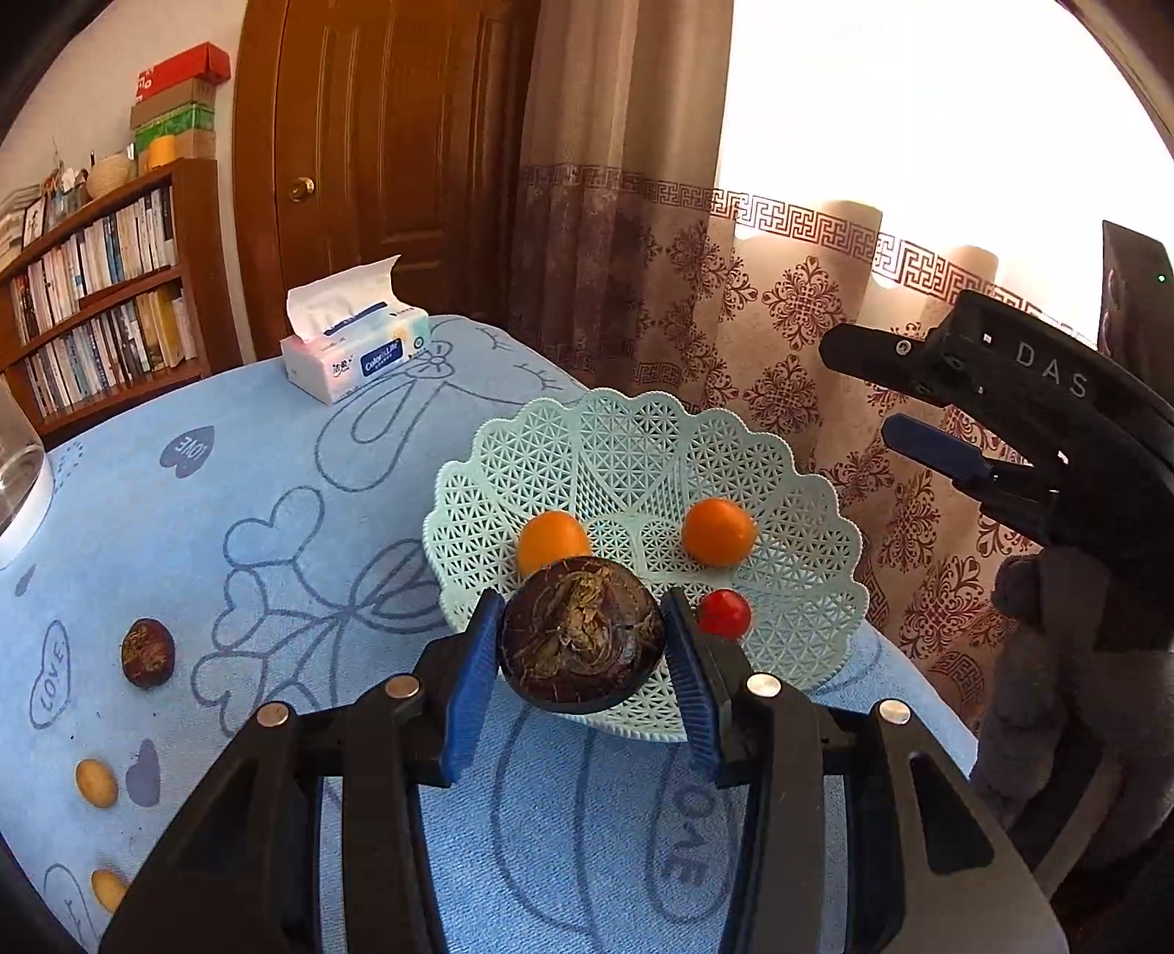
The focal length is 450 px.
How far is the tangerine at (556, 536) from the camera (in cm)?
22.2
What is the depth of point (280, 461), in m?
0.28
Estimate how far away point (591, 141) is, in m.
0.69
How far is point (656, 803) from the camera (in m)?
0.15
